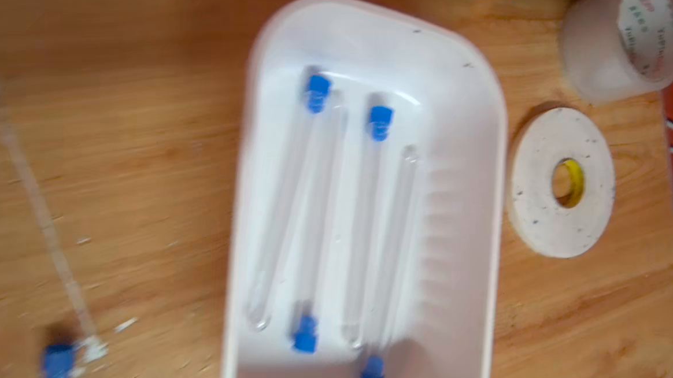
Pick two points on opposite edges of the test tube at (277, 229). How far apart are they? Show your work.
Physical size: about 16.1 cm
Edge pixels: (253, 326), (318, 74)
Size in pixels = sqrt((318 - 253)^2 + (326 - 74)^2) = 260 px
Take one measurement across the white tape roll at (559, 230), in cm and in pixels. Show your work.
Physical size: about 12.2 cm
Edge pixels: (557, 256), (567, 108)
Size in pixels = sqrt((567 - 557)^2 + (256 - 108)^2) = 148 px
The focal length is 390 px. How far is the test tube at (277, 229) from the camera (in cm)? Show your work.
Depth = focal length * physical size / size in pixels = 390 * 16.1 / 260 = 24.2 cm
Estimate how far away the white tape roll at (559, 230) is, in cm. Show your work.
Depth = focal length * physical size / size in pixels = 390 * 12.2 / 148 = 32.1 cm
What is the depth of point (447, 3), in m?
0.31
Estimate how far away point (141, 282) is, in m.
0.23
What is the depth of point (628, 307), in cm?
38.2
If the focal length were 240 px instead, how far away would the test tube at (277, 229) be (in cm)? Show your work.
Depth = focal length * physical size / size in pixels = 240 * 16.1 / 260 = 14.9 cm
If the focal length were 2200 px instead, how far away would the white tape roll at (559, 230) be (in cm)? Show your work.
Depth = focal length * physical size / size in pixels = 2200 * 12.2 / 148 = 181.4 cm
